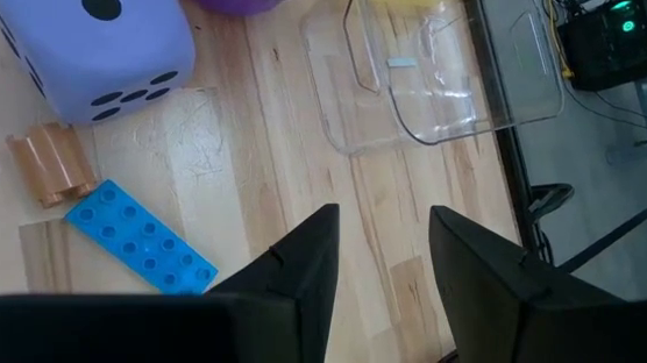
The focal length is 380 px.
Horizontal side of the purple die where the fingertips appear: right
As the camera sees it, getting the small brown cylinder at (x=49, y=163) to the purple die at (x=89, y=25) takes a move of 1.6 inches to the right, 2.7 inches up and 1.0 inches back.
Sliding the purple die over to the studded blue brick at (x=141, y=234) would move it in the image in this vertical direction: down.
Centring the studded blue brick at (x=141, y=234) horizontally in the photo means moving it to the right.
